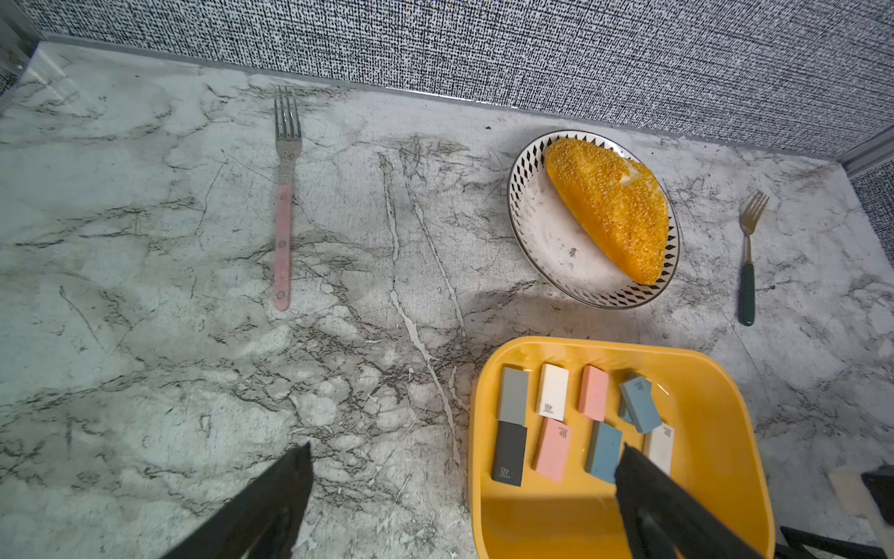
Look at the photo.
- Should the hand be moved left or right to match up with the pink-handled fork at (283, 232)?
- left
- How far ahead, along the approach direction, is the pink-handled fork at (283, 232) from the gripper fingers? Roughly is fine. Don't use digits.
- two hundred twenty millimetres
